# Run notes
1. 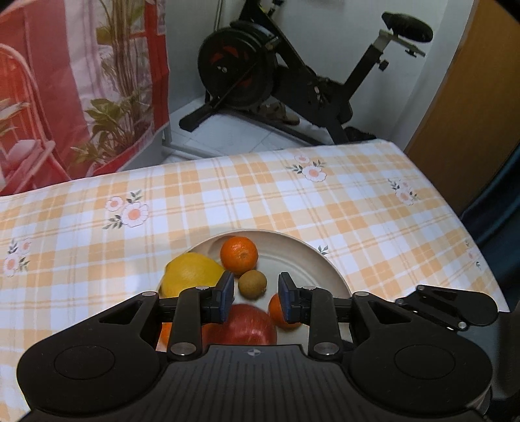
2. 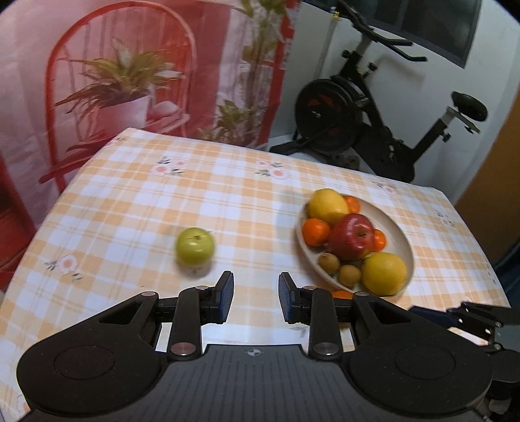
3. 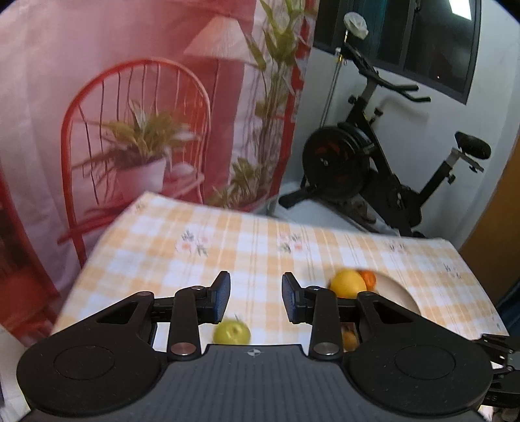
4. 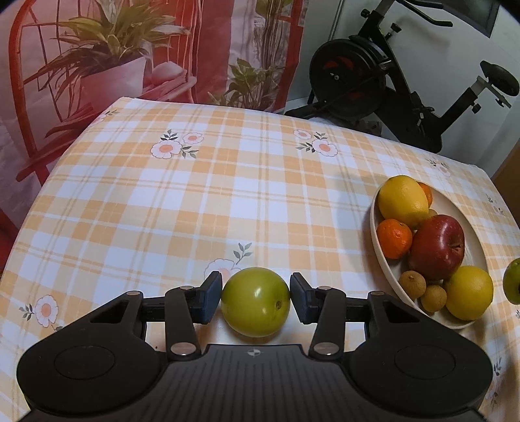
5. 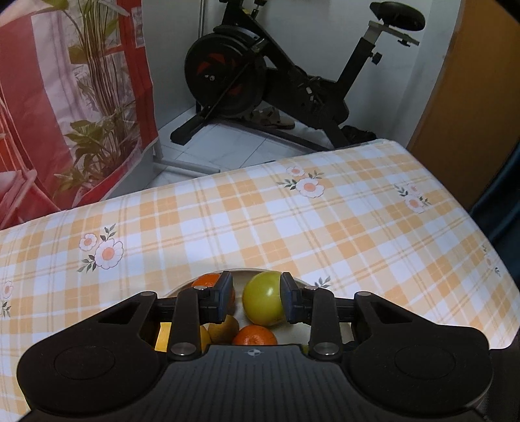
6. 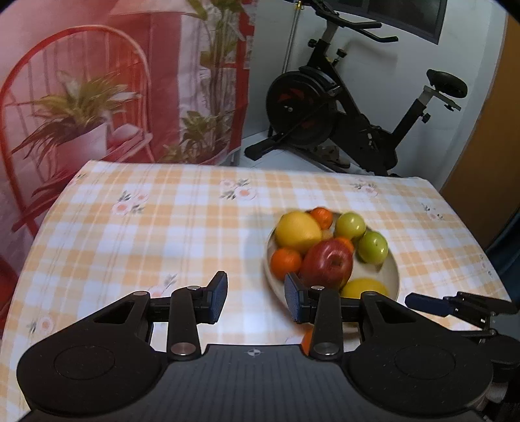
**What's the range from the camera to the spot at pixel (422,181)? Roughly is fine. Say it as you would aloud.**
Fifty-six centimetres

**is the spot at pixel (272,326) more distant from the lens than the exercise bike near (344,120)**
No

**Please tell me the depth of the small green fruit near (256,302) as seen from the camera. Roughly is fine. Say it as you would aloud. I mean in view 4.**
Thirteen centimetres

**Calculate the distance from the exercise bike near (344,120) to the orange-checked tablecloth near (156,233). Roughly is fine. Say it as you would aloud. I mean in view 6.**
One hundred seventeen centimetres

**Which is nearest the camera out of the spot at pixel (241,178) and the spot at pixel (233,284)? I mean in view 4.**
The spot at pixel (233,284)

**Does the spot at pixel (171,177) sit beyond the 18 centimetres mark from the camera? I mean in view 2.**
Yes

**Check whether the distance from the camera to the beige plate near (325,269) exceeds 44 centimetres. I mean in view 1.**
No

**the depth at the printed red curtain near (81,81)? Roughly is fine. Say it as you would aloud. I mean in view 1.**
Forty-two centimetres

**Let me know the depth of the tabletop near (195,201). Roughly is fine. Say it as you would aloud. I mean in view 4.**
Twenty-four centimetres

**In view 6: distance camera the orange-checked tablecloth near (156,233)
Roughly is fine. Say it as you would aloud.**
Thirty-four centimetres

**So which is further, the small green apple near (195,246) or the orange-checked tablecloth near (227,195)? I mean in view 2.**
The orange-checked tablecloth

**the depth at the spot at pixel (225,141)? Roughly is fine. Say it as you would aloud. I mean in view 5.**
One hundred twenty centimetres

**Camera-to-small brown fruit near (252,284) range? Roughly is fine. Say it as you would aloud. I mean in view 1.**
Twenty-two centimetres

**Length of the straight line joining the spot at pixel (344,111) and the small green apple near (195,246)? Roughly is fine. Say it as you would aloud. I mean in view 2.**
One hundred twenty-six centimetres

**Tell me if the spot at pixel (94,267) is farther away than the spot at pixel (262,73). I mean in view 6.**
No

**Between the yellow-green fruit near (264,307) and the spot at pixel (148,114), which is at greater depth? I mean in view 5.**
The spot at pixel (148,114)

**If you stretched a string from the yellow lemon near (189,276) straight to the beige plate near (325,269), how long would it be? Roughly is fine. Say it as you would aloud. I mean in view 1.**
Fourteen centimetres

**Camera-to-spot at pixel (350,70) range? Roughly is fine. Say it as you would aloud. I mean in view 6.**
One hundred twenty centimetres

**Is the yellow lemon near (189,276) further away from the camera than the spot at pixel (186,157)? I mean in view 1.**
No

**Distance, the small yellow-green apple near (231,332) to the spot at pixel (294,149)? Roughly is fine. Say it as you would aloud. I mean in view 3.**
One hundred forty-eight centimetres

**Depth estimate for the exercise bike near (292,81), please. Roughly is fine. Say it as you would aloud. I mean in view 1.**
Ninety-nine centimetres

